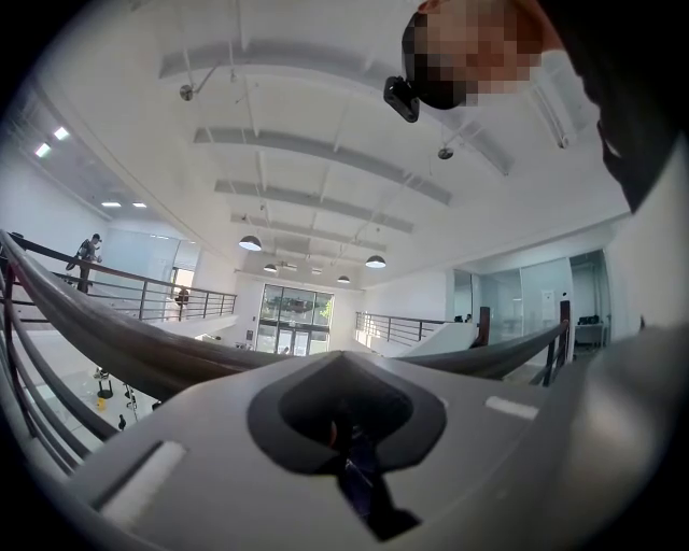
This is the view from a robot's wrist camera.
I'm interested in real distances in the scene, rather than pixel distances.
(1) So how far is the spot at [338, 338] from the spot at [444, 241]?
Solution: 4.55 meters
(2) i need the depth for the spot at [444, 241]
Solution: 2.67 meters
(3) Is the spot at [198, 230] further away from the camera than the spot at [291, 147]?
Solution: yep
